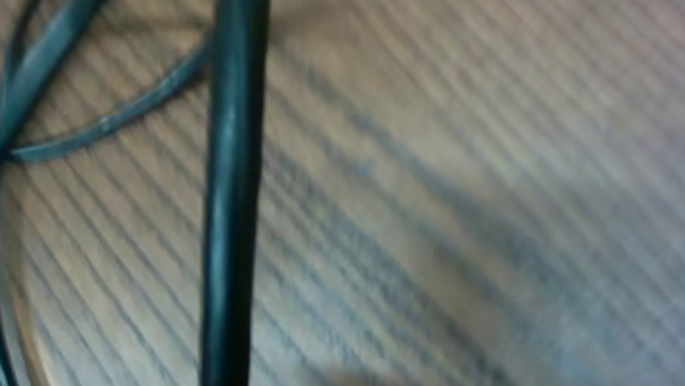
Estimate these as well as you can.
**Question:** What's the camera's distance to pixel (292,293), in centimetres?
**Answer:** Approx. 15.5 cm.

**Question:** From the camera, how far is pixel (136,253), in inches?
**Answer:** Approx. 6.4 in.

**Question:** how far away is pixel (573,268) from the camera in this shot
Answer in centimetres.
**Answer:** Approx. 14.7 cm.

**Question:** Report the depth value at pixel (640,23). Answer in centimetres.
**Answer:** Approx. 15.5 cm.

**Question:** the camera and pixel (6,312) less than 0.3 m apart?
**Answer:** Yes.

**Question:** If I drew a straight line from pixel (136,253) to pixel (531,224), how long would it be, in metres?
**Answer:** Approx. 0.100 m.

